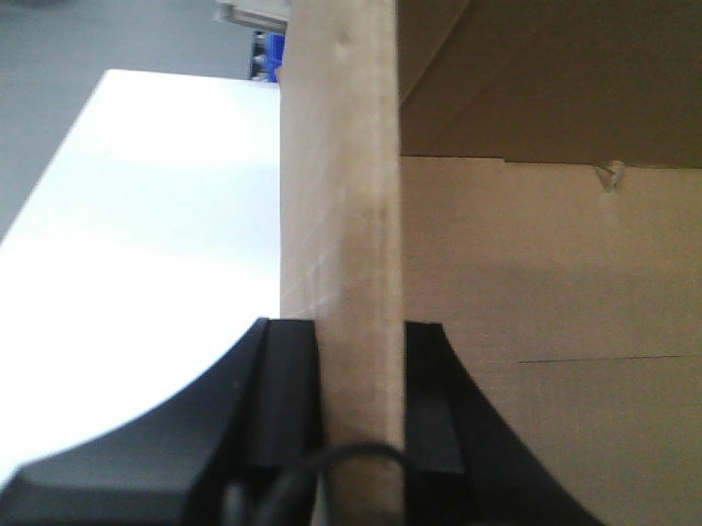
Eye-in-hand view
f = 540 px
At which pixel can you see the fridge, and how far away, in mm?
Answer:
I can't tell, because I don't see any fridge.
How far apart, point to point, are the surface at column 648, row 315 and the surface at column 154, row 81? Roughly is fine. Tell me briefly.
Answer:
I get 677 mm.
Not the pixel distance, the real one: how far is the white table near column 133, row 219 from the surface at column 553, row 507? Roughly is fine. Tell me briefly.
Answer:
About 611 mm apart.
